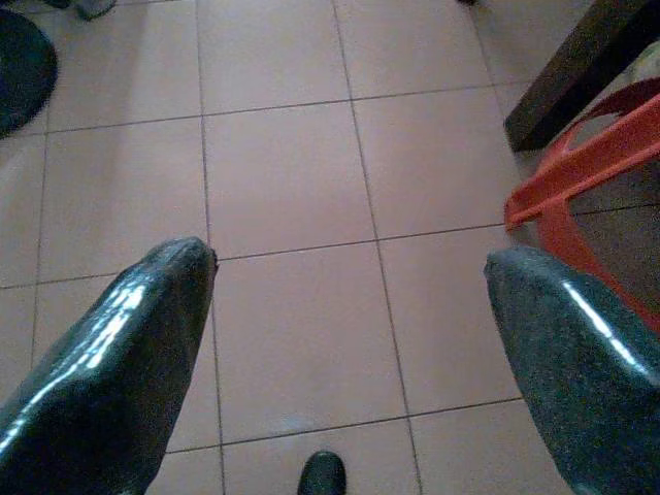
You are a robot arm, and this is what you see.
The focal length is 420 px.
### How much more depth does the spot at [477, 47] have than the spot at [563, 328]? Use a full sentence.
Taking the spot at [563, 328] as the reference, the spot at [477, 47] is farther away by 32.2 inches.

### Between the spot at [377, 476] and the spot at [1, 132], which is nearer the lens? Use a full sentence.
Comparing the spot at [1, 132] with the spot at [377, 476], the nearer to the camera is the spot at [377, 476].

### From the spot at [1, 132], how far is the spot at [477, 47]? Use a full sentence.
The Euclidean distance from the spot at [1, 132] to the spot at [477, 47] measures 39.1 inches.

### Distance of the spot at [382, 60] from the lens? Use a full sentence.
From the lens, the spot at [382, 60] is about 34.8 inches away.

